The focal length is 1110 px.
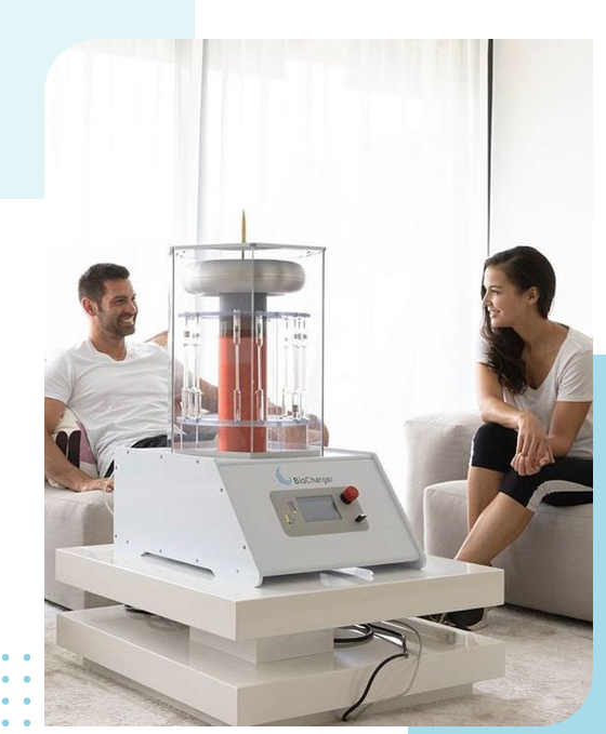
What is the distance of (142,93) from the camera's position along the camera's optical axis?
3.54m

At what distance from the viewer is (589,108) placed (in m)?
3.91

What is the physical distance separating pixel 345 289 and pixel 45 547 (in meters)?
1.73

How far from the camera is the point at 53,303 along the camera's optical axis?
337 cm

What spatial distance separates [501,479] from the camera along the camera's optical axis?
8.73ft

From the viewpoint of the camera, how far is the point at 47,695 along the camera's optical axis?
196 centimetres

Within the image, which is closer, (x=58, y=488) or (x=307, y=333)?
(x=307, y=333)

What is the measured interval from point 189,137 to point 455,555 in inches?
65.2

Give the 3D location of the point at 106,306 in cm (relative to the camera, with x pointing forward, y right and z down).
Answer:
(301, -53, -16)

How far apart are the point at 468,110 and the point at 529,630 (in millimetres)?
2275

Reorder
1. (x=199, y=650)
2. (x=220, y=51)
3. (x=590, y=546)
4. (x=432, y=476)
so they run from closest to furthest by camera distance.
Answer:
(x=199, y=650)
(x=590, y=546)
(x=432, y=476)
(x=220, y=51)

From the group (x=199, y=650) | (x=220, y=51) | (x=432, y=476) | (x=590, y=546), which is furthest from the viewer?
(x=220, y=51)

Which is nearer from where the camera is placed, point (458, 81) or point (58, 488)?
point (58, 488)

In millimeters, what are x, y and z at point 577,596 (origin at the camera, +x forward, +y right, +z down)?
(2570, 633, 529)

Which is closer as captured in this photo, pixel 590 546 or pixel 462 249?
pixel 590 546

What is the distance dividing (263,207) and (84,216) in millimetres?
657

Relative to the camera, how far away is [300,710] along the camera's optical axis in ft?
5.68

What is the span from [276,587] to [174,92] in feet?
7.38

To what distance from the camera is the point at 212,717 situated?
1.80 metres

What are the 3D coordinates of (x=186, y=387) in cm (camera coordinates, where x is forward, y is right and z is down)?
(201, -21, 4)

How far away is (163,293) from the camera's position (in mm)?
3549

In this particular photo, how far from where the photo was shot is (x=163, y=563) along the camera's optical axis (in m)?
1.98

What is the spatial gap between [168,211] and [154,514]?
1783 mm
